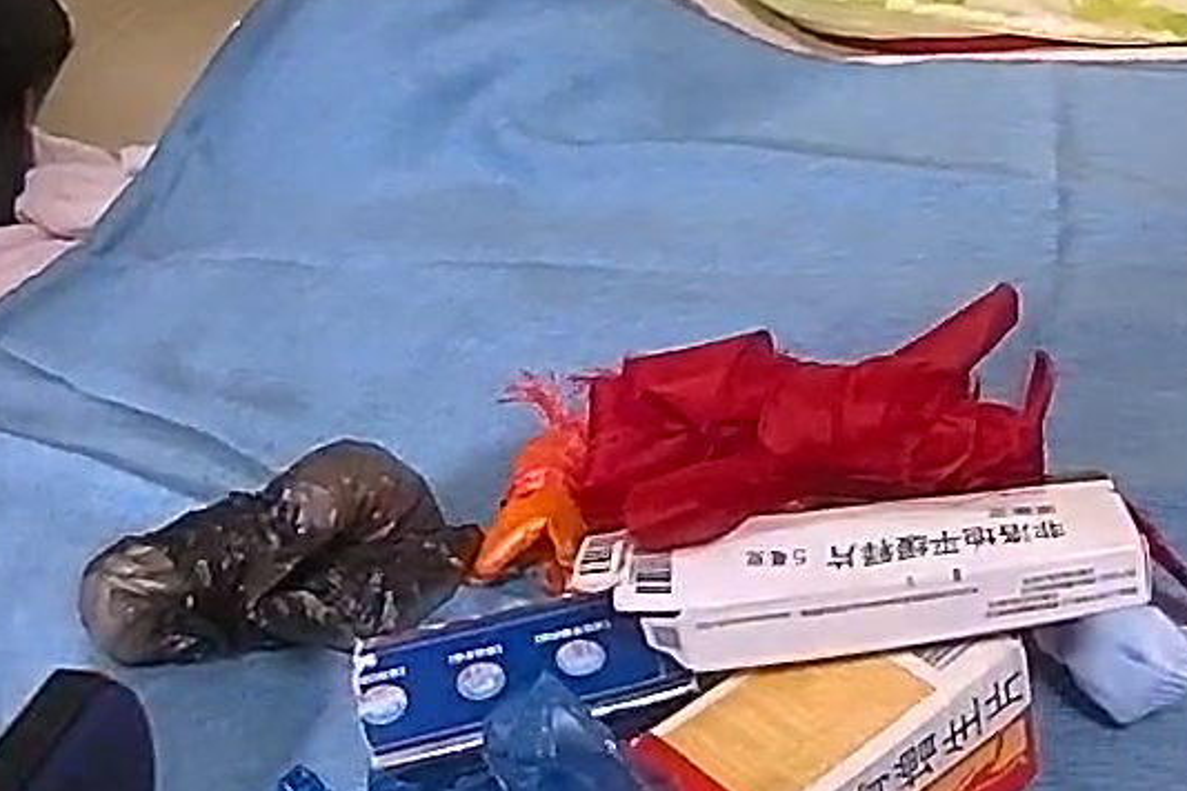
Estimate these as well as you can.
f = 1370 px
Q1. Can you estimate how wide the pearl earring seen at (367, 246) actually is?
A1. I can't spot any pearl earring.

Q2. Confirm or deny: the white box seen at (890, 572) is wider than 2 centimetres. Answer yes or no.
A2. Yes.

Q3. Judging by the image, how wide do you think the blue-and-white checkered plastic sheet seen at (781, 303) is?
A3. I don't see a blue-and-white checkered plastic sheet.

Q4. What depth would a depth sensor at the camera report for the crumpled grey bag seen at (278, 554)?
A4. 39.2 centimetres.

